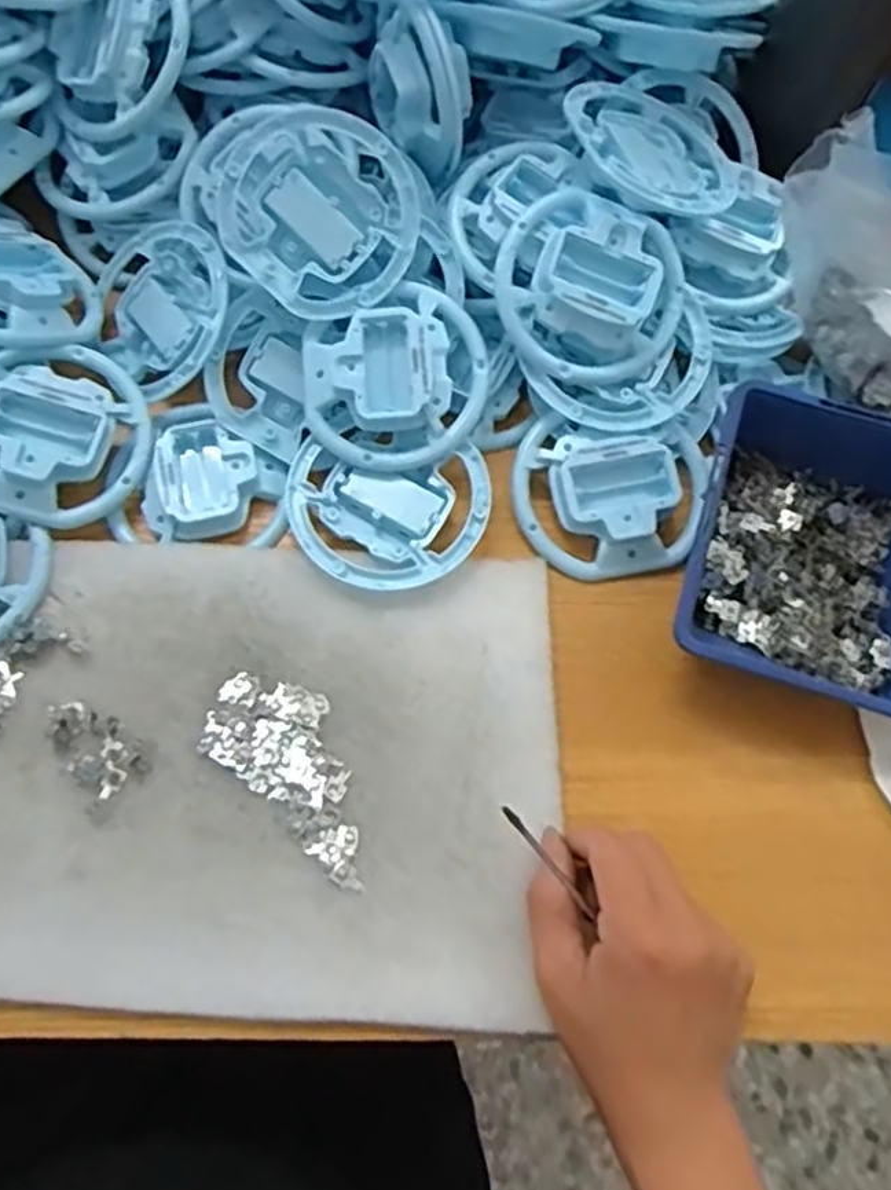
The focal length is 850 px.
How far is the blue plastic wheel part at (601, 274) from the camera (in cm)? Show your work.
Opposite edges: (589, 191), (589, 384)
Real span ≈ 10.4 cm
Span in the image = 384 - 191 = 193 px
Distance from the camera = focal length × real span / span in the image = 850 × 10.4 / 193 = 45.8 cm
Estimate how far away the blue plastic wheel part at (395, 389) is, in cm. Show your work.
Opposite edges: (402, 283), (402, 473)
Real span ≈ 10.2 cm
Span in the image = 473 - 283 = 190 px
Distance from the camera = focal length × real span / span in the image = 850 × 10.2 / 190 = 45.6 cm
